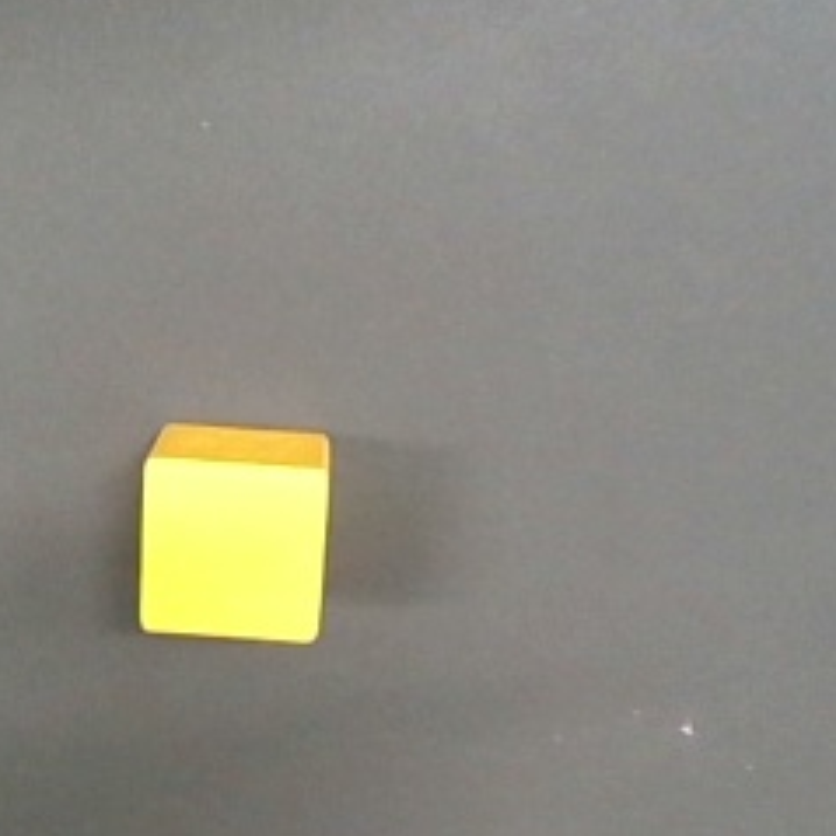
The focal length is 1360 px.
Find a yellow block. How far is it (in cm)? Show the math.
Pixel: (232, 498)
Endpoints: (227, 635), (240, 429)
Size in the image = sqrt((240 - 227)**2 + (635 - 429)**2) = 206 px
Physical size ~ 6.0 cm
Depth = focal length * physical size / size in the image = 1360 * 6.0 / 206 = 39.6 cm
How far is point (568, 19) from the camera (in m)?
0.38
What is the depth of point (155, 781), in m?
0.44
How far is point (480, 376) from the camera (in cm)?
40.6
